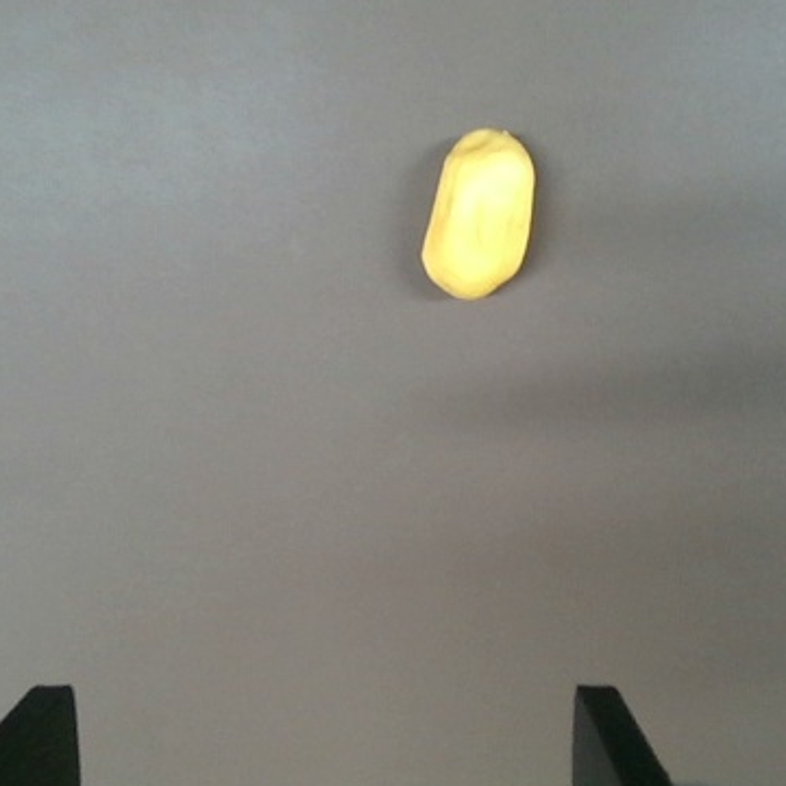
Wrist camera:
[INFO] real length of the potato (cm): 9.0
[INFO] the potato camera range (cm): 43.2
[INFO] width (the potato) (cm): 5.3
